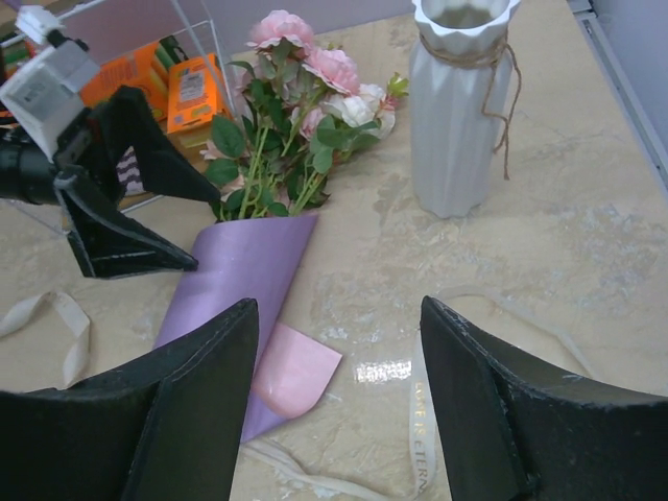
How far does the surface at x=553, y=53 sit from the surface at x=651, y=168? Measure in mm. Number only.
203

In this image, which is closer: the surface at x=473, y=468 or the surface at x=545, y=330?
surface at x=473, y=468

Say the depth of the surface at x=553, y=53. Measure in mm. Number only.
539

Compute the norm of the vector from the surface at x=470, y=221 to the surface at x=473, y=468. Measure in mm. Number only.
403

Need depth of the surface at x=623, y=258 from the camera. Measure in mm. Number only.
418

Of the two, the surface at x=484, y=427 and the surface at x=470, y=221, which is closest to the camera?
surface at x=484, y=427

